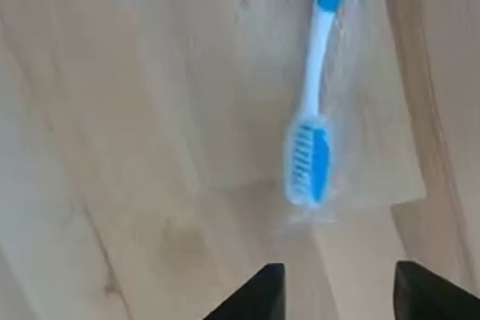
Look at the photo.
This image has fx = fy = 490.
- How far should you strafe to line up with the toothbrush? Answer in a sentence.
- The left/right gap between the gripper fingers and the toothbrush measures 0.8 cm to the left.
- Along the approach vector, what's the offset from the TCP to the toothbrush? Answer in a sentence.
- The fingertips would come level with the toothbrush after a forward move of 7.1 cm.
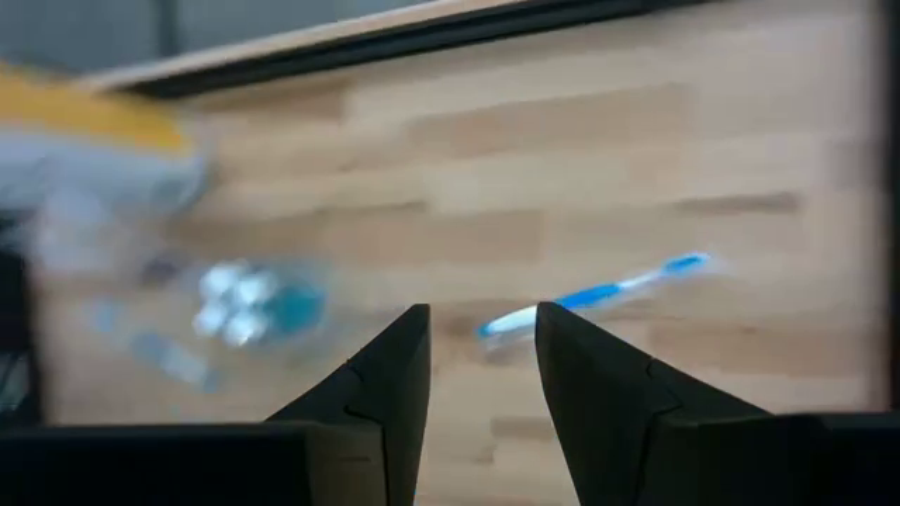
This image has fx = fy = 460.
- How far should you strafe to line up with the toothbrush? Answer in a sentence.
- The left/right gap between the gripper fingers and the toothbrush measures 16.6 cm to the right.
- Along the approach vector, what's the offset from the TCP to the toothbrush? Answer in a sentence.
- The fingertips would come level with the toothbrush after a forward move of 22.1 cm.
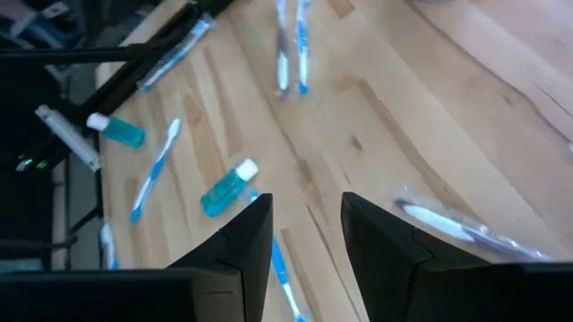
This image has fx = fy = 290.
- How far should you strafe to line up with the white cap @ (247,169)? Answer in a sentence.
- The left/right gap between the gripper fingers and the white cap @ (247,169) measures 5.9 cm to the left.
- Along the approach vector, what's the offset from the TCP to the toothbrush @ (174,128)? Answer in a sentence.
- The fingertips would come level with the toothbrush @ (174,128) after a forward move of 37.7 cm.
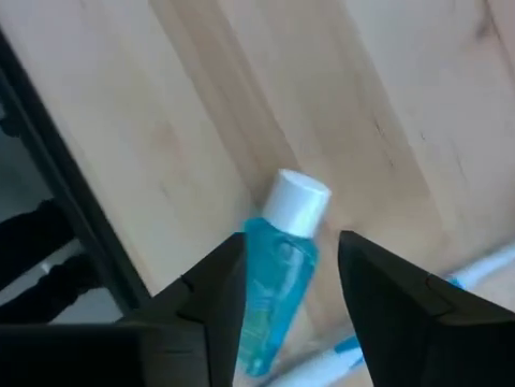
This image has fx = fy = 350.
- Along the approach vector, what's the offset from the TCP to the white cap? Answer in a sentence.
- The fingertips would come level with the white cap after a forward move of 2.6 cm.
